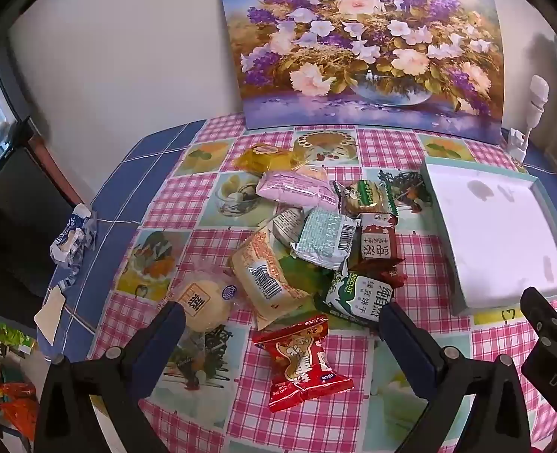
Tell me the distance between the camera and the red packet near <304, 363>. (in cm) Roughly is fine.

15 cm

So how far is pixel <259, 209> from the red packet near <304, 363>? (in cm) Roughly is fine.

22 cm

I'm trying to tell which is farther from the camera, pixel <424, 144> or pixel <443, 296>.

pixel <424, 144>

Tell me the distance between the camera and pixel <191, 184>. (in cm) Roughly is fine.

41 cm

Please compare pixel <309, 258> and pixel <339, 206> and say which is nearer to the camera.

pixel <309, 258>

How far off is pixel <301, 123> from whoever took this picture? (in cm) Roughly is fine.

45 cm

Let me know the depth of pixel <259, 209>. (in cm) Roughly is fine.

33 cm

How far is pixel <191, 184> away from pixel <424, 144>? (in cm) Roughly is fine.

45 cm

